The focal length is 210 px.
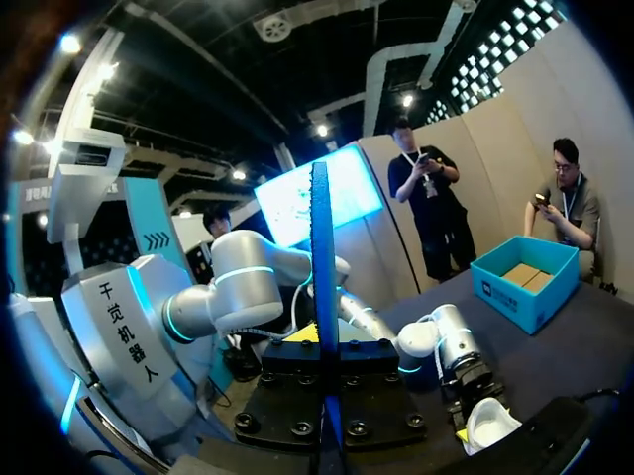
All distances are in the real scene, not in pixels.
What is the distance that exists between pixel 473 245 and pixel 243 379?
2820 millimetres

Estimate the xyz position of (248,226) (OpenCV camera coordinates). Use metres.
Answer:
(-1.017, -0.213, 2.410)

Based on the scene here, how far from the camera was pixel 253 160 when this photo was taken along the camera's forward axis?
5250 mm

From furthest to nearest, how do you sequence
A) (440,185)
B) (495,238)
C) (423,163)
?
(495,238) > (440,185) > (423,163)

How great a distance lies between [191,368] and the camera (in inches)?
14.19

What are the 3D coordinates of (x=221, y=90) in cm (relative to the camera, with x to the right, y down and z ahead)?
(-200.6, -279.5, 264.7)

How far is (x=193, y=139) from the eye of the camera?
341.2 centimetres

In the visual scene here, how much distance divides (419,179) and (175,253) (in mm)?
2680

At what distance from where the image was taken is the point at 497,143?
158.7cm

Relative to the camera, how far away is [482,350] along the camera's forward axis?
425mm

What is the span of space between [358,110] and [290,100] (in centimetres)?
198.4

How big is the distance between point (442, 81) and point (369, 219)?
5175 mm

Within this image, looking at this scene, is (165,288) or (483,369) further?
(165,288)

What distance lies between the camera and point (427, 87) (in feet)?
13.798

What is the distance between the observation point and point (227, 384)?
185.8cm

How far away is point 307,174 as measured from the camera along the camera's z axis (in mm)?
1842

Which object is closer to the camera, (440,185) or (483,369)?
(483,369)

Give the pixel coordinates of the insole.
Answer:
(321, 248)
